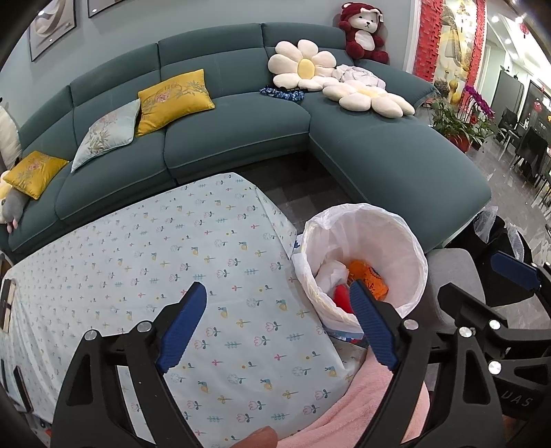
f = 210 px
Please report the distance between the lens and the orange wrapper near column 370, row 274. Use a full sentence.
In this image, the depth of the orange wrapper near column 370, row 274 is roughly 47.7 centimetres.
depth from camera for the teal corner sofa near column 241, row 131
Use a full sentence.
The distance between the lens and the teal corner sofa near column 241, row 131 is 84.9 centimetres.
For the surface at column 374, row 191 and the white liner near column 406, row 241, whose distance to the camera is larger? Use a full sentence.
For the surface at column 374, row 191 versus the white liner near column 406, row 241, the deeper object is the surface at column 374, row 191.
The teal corner sofa near column 241, row 131 from the light floral cloth near column 172, row 262, distance? Use a full sentence.
The real-world distance between the teal corner sofa near column 241, row 131 and the light floral cloth near column 172, row 262 is approximately 67.1 centimetres.
